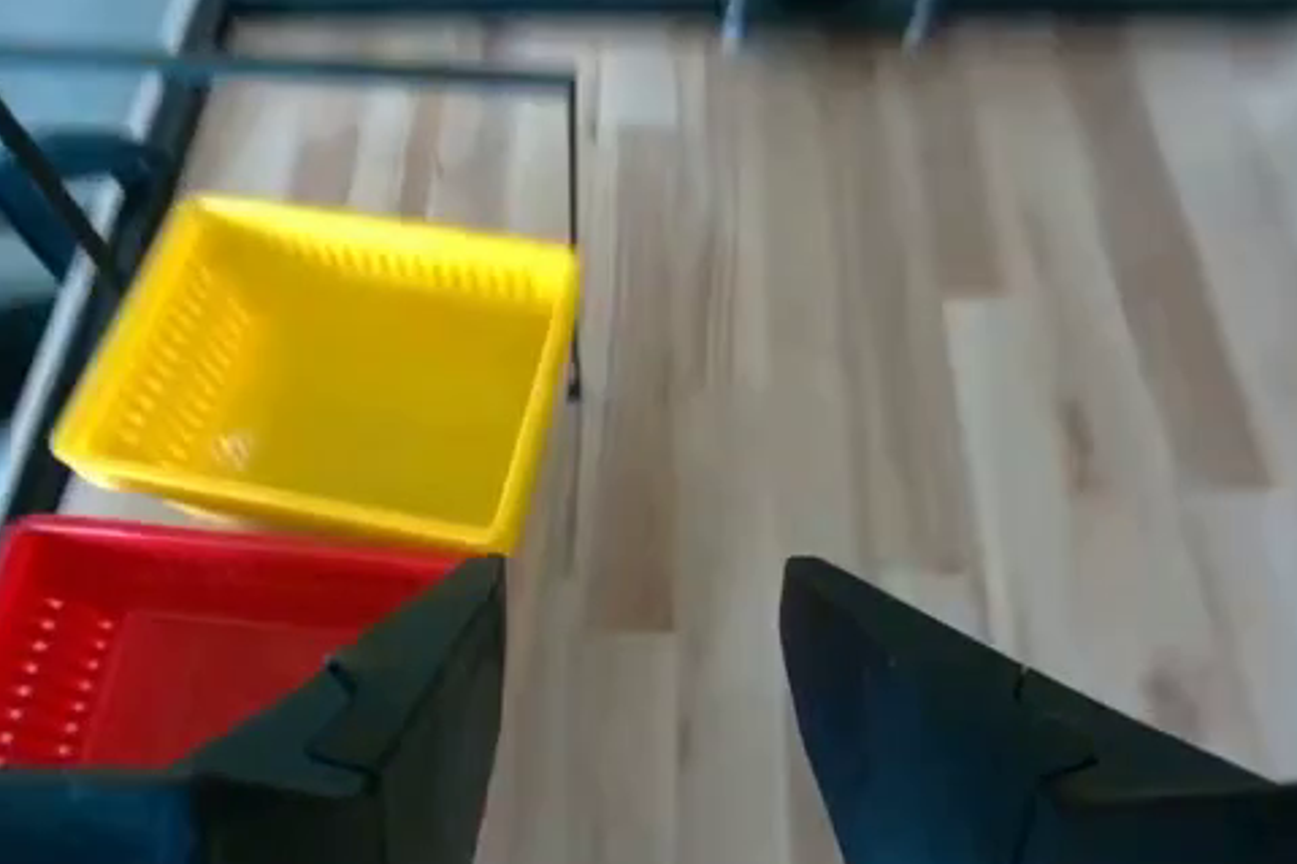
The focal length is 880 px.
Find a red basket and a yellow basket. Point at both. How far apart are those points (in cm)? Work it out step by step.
Red basket: at (150, 629), depth ~ 33.7 cm
Yellow basket: at (318, 385), depth ~ 36.8 cm
Difference across the image ~ 11.1 cm
Depth difference = 36.8 - 33.7 = 3.1 cm
Total distance = sqrt(difference across the image**2 + depth difference**2) = sqrt(11.1**2 + 3.1**2) = 11.5 cm
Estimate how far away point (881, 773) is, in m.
0.080
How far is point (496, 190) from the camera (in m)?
0.474
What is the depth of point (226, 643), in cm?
33.8
